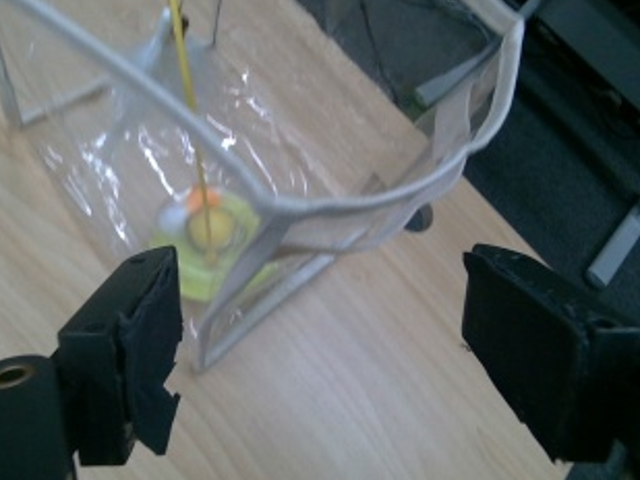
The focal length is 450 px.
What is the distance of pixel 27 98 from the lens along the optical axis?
348 millimetres

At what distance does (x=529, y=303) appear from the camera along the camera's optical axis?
8.0 cm

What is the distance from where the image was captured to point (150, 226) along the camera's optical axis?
34.2 centimetres

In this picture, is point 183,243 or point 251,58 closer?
point 183,243

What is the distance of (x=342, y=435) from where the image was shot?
1.090ft

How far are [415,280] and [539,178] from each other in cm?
135.8

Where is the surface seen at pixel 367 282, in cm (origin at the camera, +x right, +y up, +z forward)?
(4.0, -3.7, 39.3)

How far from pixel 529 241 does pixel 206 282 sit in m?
1.32

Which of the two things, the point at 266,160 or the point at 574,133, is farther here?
the point at 574,133

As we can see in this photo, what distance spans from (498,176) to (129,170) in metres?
1.38

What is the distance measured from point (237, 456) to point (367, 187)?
0.26 metres

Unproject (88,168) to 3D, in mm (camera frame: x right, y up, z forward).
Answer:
(-184, 57, 342)

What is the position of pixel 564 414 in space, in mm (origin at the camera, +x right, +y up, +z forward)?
(37, -27, 72)

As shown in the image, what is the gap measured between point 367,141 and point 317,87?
0.249 feet

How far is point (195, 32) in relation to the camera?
0.44 m

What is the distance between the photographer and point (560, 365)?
0.07 meters

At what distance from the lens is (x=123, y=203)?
1.121ft

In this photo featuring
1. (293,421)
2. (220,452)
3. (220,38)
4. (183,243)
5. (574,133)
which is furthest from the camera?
(574,133)

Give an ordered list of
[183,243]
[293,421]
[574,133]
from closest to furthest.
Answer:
[293,421] < [183,243] < [574,133]

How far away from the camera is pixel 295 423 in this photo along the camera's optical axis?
323 mm

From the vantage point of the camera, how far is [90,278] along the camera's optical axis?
311 millimetres

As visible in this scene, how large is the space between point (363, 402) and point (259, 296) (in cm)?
11.3

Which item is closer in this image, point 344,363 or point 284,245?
point 284,245
